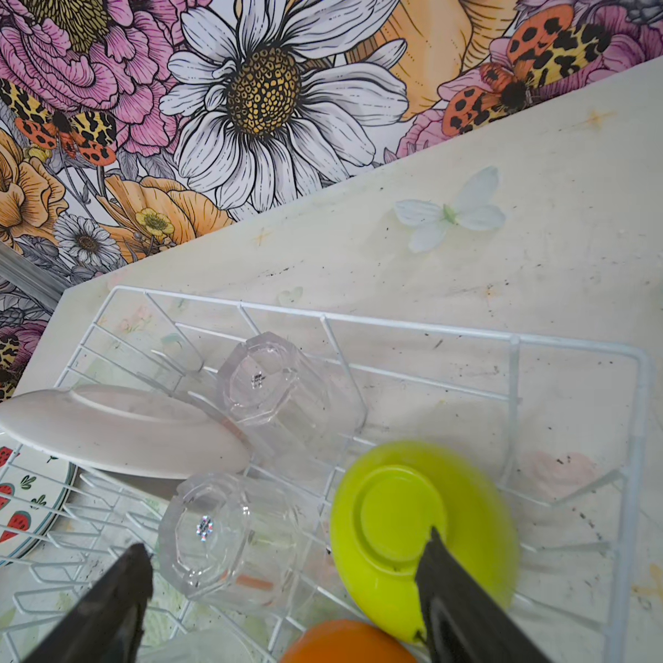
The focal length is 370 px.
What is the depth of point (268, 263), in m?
0.50
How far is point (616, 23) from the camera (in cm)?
35.1
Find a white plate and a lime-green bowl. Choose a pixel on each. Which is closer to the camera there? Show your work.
White plate: pixel (118, 429), depth ≈ 25.1 cm
Lime-green bowl: pixel (409, 489), depth ≈ 20.2 cm
Depths: 20.2 < 25.1
Answer: lime-green bowl
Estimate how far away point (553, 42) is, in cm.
36.7
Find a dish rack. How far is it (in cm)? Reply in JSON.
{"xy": [538, 404], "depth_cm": 26.5}
